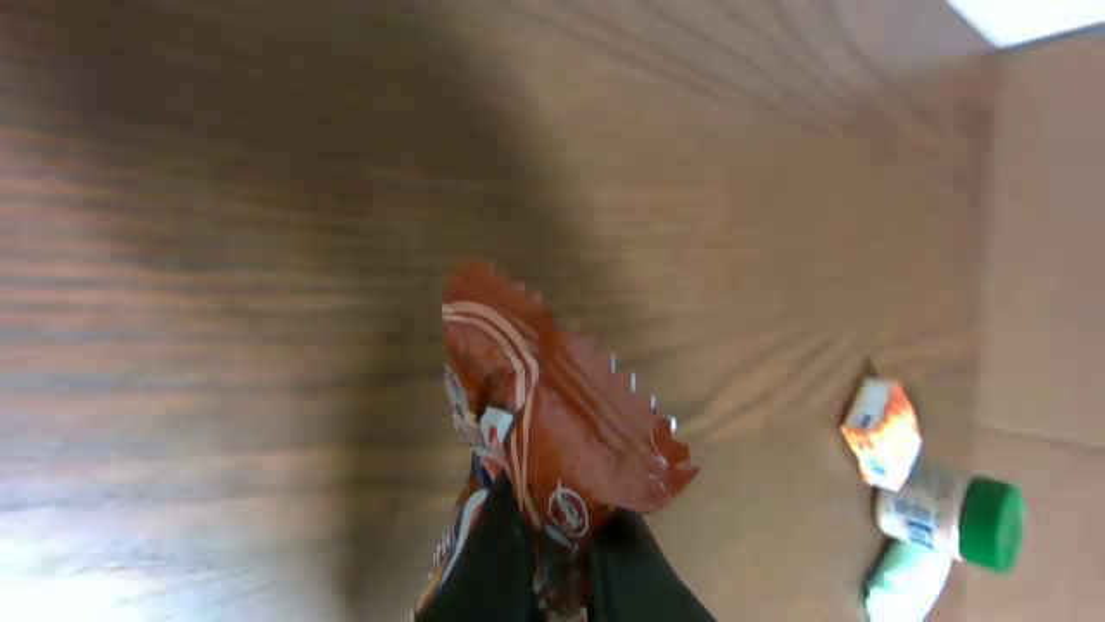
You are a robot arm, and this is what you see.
Along the viewing direction, how far away is the bottle?
1) 7.9 inches 2) 16.6 inches 3) 35.0 inches
2
Figure out the length of the orange packet.
1) 3.3 inches 2) 7.9 inches 3) 2.1 inches 4) 5.1 inches
1
camera to the reddish-brown snack wrapper distance pls
1) 3.3 inches 2) 1.9 inches
1
Which is farther from the spot the photo was taken from, the pouch or the table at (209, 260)?
1) the table 2) the pouch
2
